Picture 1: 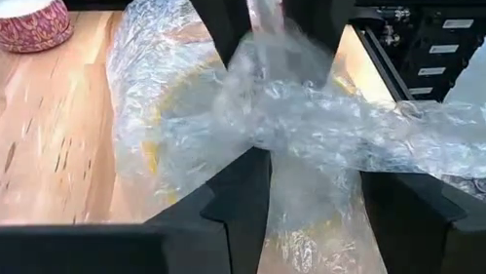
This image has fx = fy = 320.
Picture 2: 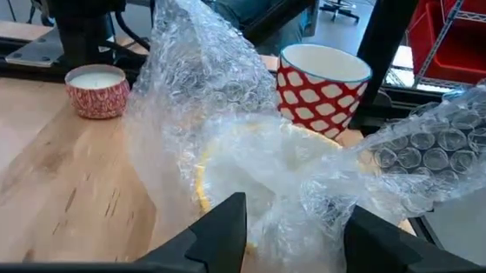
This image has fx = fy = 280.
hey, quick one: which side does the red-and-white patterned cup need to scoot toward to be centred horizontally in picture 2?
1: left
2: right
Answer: 1
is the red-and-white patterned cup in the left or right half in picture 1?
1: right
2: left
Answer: 2
